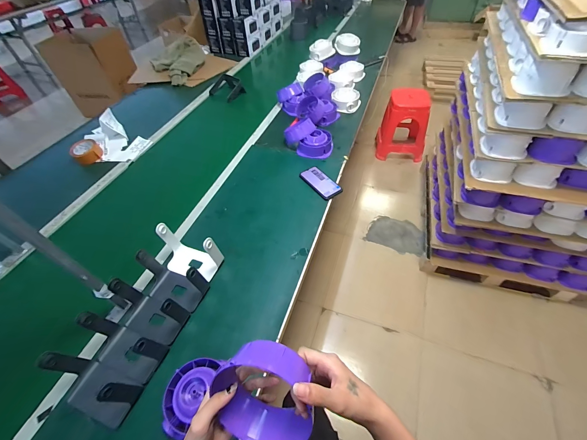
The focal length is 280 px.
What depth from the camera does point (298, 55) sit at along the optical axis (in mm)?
2236

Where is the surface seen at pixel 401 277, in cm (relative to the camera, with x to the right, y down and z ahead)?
(63.6, 33.9, 162.8)

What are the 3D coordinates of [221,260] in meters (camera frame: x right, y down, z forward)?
(-0.205, 0.117, 0.787)

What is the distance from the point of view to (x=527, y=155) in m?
0.983

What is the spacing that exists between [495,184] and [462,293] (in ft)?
2.589

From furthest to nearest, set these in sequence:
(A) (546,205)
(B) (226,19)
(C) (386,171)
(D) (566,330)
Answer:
(C) (386,171), (B) (226,19), (D) (566,330), (A) (546,205)

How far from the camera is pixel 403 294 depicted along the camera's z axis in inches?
61.02

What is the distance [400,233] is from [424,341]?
70.3cm

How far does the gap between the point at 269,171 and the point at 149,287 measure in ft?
1.795

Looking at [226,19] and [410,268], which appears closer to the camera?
[410,268]

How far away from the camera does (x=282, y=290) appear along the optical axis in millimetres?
744

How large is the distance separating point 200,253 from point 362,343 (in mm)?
1000

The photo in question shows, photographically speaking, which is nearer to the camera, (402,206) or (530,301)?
(530,301)

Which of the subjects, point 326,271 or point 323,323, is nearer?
point 323,323

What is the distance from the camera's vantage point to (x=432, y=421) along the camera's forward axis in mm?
1170

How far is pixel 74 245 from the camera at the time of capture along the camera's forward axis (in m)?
1.087

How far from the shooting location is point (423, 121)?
6.916 feet

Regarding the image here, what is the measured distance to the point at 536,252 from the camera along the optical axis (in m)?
1.333

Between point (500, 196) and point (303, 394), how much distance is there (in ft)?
3.819

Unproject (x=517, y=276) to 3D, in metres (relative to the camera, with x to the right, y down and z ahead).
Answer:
(1.199, 0.306, 1.482)

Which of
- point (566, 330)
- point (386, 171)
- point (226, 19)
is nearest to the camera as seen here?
point (566, 330)

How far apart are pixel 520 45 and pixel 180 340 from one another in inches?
54.47

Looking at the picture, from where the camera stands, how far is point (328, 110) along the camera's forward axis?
1240 millimetres
